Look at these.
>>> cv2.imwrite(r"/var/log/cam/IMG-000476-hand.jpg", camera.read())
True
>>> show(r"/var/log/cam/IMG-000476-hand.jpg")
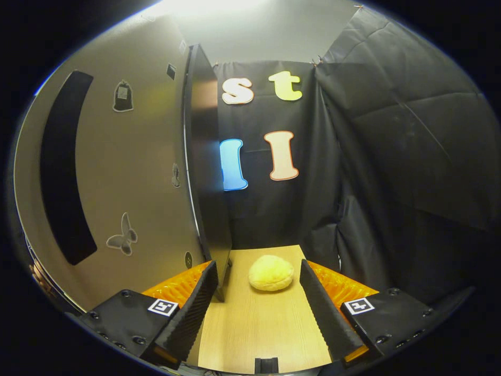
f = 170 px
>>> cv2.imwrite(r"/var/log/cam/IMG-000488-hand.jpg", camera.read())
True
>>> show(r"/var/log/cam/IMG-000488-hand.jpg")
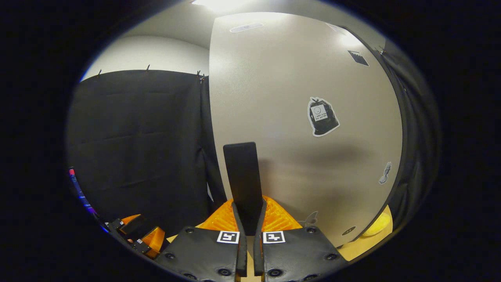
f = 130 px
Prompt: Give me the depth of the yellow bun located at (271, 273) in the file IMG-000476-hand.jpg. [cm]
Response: Approx. 49.5 centimetres

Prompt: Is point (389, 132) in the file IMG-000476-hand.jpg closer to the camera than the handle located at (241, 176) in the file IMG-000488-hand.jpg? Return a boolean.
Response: False

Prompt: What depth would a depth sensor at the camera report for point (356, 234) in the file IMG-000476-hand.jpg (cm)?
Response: Approx. 70.9 centimetres

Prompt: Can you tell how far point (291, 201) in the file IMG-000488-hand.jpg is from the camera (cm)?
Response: Approx. 14.8 centimetres

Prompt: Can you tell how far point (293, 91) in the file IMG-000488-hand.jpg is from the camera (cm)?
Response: Approx. 13.7 centimetres

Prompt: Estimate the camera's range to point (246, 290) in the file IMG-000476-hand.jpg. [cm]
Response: Approx. 50.9 centimetres

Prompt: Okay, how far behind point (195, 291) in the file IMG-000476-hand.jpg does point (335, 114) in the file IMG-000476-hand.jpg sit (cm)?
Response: Approx. 69.0 centimetres

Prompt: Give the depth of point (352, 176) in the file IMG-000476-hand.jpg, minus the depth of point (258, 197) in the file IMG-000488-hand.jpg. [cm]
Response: 62.8 centimetres

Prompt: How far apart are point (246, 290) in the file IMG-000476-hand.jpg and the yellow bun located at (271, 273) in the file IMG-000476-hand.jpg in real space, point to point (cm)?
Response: Approx. 13.2 centimetres

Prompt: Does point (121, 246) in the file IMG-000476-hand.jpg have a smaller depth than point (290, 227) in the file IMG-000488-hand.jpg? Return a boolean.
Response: False

